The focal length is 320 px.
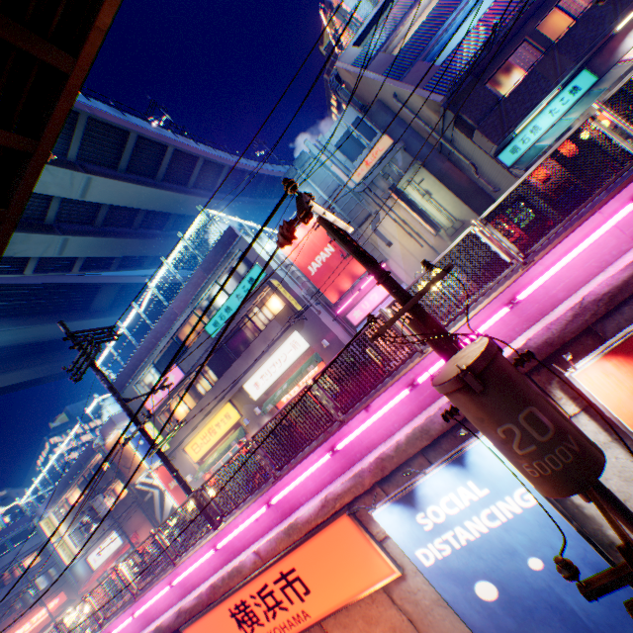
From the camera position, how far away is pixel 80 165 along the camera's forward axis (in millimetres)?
21859

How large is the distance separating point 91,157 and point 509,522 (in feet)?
98.1

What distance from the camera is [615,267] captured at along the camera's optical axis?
4891 millimetres

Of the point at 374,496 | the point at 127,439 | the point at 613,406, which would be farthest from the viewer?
the point at 127,439

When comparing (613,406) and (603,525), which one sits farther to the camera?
(603,525)

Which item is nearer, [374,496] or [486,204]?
[374,496]

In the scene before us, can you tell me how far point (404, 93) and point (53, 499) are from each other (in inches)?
1858

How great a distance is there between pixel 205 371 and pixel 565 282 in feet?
69.1

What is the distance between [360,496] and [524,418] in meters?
4.62

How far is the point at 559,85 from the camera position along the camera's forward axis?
13.0m

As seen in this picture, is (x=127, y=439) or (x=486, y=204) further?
(x=486, y=204)

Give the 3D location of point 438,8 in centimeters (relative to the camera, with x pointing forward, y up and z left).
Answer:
(1623, 1580, -627)

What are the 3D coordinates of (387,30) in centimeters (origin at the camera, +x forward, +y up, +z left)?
(1862, 1685, -416)

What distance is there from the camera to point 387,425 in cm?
676

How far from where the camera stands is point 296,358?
1912 cm

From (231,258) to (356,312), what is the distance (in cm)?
848

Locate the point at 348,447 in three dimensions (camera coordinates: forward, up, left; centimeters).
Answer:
(711, -294, -72)

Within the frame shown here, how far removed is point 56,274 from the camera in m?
27.8

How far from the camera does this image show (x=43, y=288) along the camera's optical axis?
2978 cm

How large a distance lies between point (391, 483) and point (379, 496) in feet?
1.36

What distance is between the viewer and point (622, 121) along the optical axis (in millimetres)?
5203

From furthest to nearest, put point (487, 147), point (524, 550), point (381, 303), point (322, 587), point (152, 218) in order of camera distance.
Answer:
point (152, 218)
point (381, 303)
point (487, 147)
point (322, 587)
point (524, 550)

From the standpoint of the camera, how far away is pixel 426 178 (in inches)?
680
